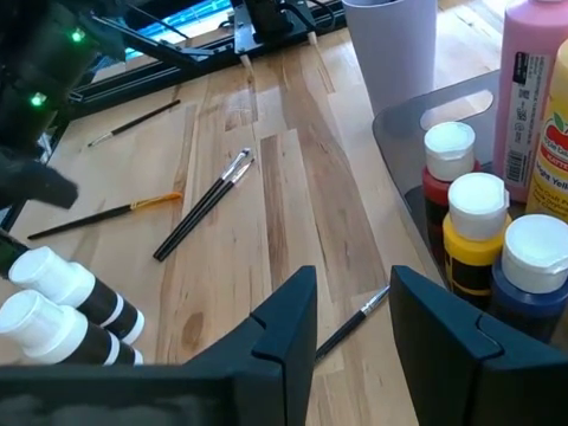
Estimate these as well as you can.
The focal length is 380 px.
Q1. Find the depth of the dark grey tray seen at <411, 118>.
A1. About 10.8 inches.

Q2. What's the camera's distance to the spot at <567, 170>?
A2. That's 7.0 inches.

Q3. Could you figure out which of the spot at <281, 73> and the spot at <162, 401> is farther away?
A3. The spot at <281, 73> is farther.

